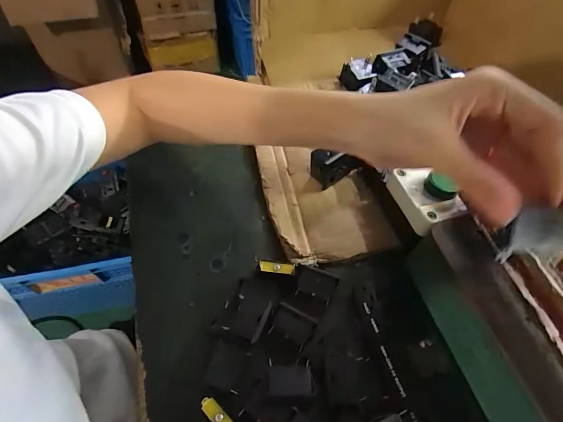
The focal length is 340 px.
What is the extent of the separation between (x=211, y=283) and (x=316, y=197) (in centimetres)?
13.8

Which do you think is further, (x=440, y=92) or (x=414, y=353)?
(x=414, y=353)

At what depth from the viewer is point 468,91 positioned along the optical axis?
0.180 metres

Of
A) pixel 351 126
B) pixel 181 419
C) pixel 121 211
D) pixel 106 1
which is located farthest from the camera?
pixel 106 1

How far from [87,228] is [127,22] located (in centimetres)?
78.5

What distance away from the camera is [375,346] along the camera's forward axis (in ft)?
0.897

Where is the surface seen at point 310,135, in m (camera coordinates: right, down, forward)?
(0.021, -0.054, 0.244)

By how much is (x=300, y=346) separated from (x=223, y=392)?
2.65 inches

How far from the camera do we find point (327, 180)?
35.6 cm

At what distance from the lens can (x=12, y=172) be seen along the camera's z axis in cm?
21.2

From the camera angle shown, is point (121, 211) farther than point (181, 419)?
Yes

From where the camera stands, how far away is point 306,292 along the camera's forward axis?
30.0cm

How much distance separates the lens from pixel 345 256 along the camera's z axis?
1.056ft

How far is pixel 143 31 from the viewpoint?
1.312 meters

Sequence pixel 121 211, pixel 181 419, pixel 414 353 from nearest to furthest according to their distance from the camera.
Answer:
pixel 181 419, pixel 414 353, pixel 121 211

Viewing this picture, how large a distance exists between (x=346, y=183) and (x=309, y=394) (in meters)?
0.215

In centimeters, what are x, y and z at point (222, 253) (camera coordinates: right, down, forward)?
(-5.6, 4.0, 32.0)

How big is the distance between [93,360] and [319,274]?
0.274 metres

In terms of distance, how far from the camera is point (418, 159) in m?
0.202

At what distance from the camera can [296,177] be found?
0.373 meters

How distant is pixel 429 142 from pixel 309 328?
0.174 metres

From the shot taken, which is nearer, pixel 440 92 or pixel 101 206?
pixel 440 92

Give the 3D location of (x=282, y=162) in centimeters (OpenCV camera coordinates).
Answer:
(0.1, -5.3, 37.5)
